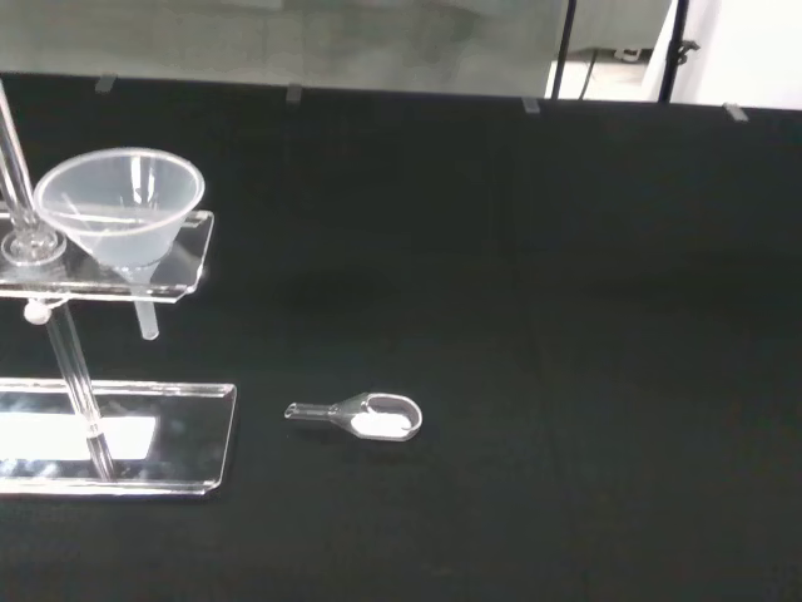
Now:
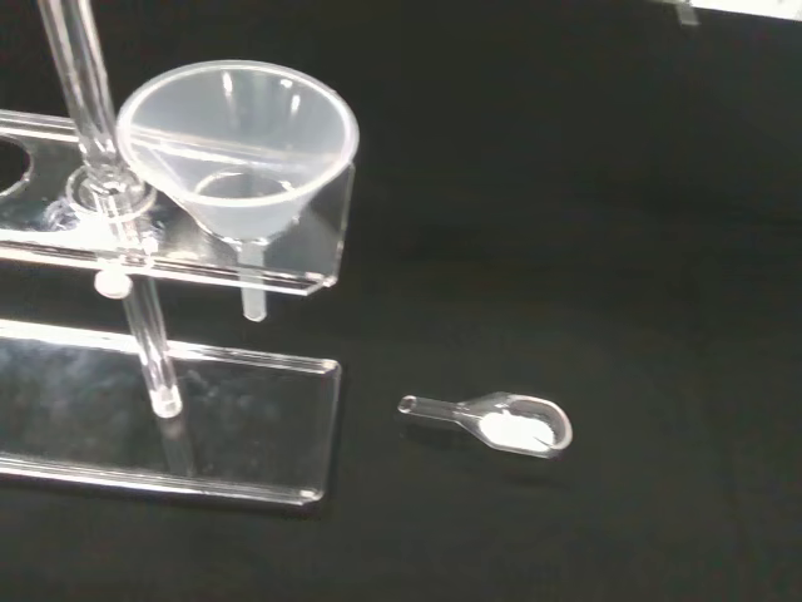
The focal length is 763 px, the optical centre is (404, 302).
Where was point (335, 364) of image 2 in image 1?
[232, 387]
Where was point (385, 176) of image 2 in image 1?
[274, 244]
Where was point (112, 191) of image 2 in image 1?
[34, 246]
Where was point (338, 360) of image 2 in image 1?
[235, 384]
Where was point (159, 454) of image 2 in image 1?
[86, 466]
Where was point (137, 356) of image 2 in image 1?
[66, 393]
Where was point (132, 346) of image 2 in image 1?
[63, 388]
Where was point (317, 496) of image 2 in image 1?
[215, 484]
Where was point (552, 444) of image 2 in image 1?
[406, 430]
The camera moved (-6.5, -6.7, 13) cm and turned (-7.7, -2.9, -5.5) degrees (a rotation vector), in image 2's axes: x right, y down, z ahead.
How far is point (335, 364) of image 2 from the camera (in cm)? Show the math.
In image 1: (232, 387)
Lens distortion: small
With the camera's turn undone = (232, 387) rotated by (7.7, 2.9, 5.5) degrees = (270, 269)
Parallax in y = 269 - 364 = -95 px
Pixels from centre = 269 - 302 = -33 px
Depth = (focal length · move down - pixels from centre · move ahead) / parallax = (763 · (-6.7) - (-33) · 13) / (-95) = (-5112.1 - (-429)) / (-95) = -4683.1 / (-95) = 49.3 cm
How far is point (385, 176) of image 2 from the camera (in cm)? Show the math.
In image 1: (274, 244)
Lens distortion: small
With the camera's turn undone = (274, 244) rotated by (7.7, 2.9, 5.5) degrees = (322, 129)
Parallax in x = 322 - 385 = -63 px
Pixels from centre = 322 - 404 = -82 px
Depth = (focal length · move right - pixels from centre · move ahead) / parallax = (763 · (-6.5) - (-82) · 13) / (-63) = (-4959.5 - (-1066)) / (-63) = -3893.5 / (-63) = 61.8 cm
